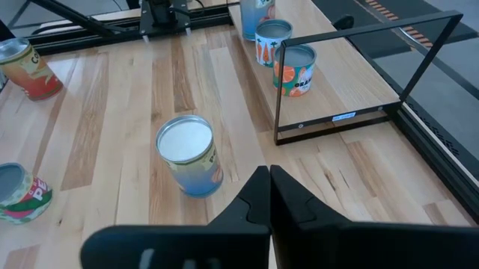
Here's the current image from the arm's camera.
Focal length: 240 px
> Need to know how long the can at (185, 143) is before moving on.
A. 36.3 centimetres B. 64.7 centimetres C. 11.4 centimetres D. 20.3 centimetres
C
